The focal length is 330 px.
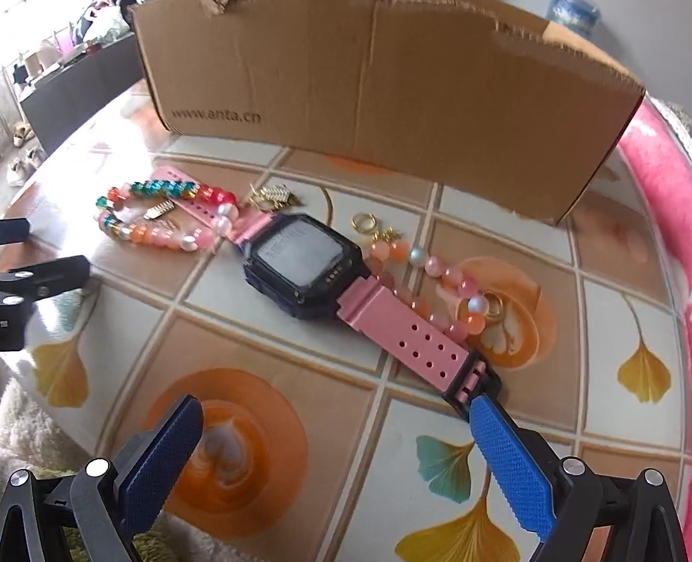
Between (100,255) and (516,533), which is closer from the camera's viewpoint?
(516,533)

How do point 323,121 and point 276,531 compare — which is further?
point 323,121

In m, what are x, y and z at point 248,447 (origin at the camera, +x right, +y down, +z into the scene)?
(-0.035, 0.059, 0.103)

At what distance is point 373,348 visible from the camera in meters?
0.127

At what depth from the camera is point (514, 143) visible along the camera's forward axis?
0.148 meters

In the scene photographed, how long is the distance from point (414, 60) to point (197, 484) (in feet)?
0.667

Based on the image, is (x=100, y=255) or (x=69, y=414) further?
(x=100, y=255)

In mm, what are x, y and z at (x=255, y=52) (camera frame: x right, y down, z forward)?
(-49, -130, 147)

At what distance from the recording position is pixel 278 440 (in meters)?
0.105

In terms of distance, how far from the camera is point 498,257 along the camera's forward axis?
0.157 meters

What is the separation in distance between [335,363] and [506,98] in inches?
5.83

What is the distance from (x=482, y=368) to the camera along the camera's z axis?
0.115 m

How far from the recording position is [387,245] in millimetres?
151

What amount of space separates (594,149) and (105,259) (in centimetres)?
26.9

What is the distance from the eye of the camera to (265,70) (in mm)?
157

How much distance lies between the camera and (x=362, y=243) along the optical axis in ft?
0.521

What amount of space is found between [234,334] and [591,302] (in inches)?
7.13

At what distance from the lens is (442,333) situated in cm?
12.6

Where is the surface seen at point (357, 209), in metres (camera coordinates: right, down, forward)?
(0.006, -0.038, 0.173)

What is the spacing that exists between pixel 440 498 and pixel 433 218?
0.135m

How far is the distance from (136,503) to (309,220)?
127mm

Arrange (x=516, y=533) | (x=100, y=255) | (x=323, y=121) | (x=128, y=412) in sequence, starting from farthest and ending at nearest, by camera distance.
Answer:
(x=323, y=121) → (x=100, y=255) → (x=128, y=412) → (x=516, y=533)

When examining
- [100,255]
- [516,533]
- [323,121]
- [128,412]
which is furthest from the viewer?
[323,121]
